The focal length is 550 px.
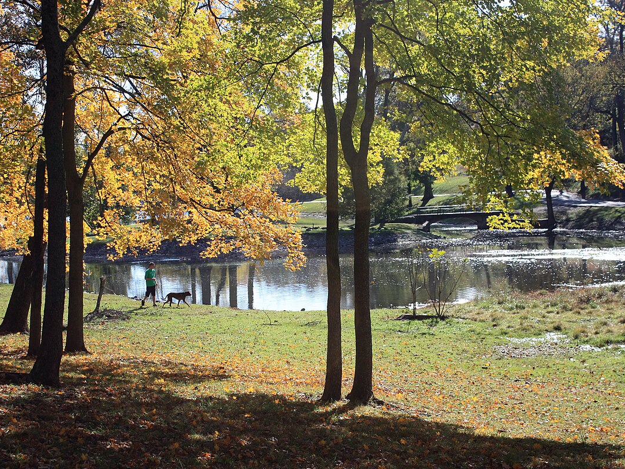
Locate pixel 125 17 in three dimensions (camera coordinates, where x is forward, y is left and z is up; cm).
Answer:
(1113, 377, 436)

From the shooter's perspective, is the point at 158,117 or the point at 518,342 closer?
the point at 158,117

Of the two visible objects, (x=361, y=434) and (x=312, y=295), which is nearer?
(x=361, y=434)

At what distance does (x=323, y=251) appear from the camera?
2007 inches

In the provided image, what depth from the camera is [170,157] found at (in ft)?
42.6

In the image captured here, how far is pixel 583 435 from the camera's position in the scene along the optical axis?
25.9 ft

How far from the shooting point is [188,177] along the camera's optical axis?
43.7 ft

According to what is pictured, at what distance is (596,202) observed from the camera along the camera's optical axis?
5679 centimetres

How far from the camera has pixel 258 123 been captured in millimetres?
11098

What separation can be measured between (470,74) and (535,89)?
1191 mm

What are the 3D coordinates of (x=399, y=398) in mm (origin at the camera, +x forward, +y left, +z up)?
(10186, -1604, -3009)

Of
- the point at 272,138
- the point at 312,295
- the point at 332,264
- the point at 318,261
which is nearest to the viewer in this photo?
the point at 332,264

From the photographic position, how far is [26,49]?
1179cm

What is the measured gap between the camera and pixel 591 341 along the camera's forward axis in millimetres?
14887

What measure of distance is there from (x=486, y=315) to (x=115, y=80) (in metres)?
14.5

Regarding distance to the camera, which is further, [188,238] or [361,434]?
[188,238]

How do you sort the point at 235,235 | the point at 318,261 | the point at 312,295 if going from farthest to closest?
the point at 318,261 → the point at 312,295 → the point at 235,235

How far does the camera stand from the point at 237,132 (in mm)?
11447

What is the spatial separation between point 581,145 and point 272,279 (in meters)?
29.2

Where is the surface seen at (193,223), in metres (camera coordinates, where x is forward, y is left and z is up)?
(14.51, 3.12, 0.30)

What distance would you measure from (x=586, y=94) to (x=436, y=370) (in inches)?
1726

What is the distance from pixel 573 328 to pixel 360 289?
33.1 feet

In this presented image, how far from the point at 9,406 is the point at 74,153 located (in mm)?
7419
